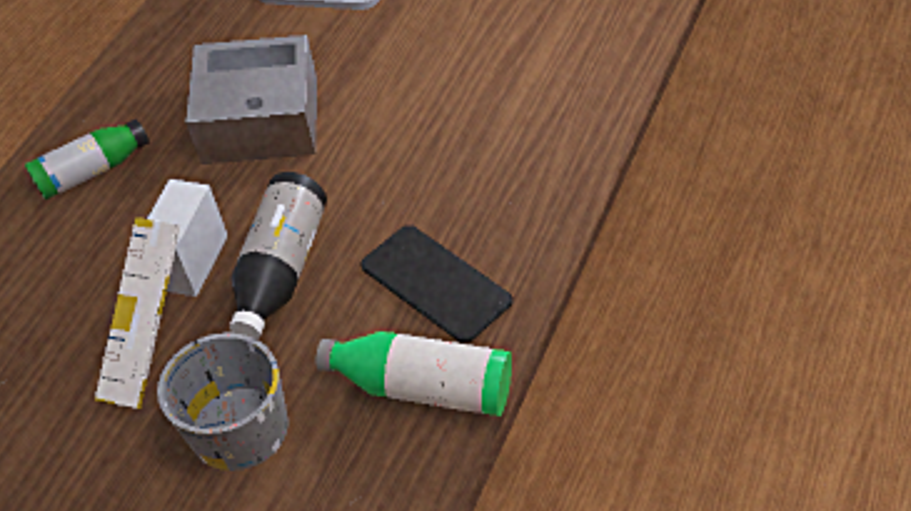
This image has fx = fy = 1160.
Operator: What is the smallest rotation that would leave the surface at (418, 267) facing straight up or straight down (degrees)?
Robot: 0
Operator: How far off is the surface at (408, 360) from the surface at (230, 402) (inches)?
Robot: 7.2
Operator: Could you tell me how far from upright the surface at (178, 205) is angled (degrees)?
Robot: 90
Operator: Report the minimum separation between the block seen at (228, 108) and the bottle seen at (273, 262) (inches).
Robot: 3.1
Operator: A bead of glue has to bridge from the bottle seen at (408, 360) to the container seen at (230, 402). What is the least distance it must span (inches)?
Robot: 1.5
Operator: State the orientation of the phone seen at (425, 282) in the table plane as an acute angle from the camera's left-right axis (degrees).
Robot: 44
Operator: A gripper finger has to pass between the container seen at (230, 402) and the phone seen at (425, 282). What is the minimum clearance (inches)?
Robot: 6.3
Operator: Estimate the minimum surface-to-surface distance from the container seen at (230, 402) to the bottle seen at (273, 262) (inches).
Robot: 1.5
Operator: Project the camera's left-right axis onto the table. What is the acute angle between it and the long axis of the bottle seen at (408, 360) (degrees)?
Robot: 14
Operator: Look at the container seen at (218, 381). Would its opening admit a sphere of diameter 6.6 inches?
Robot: no
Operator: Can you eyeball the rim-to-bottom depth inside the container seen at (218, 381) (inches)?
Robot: 2.9
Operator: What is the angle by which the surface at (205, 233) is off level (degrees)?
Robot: 90
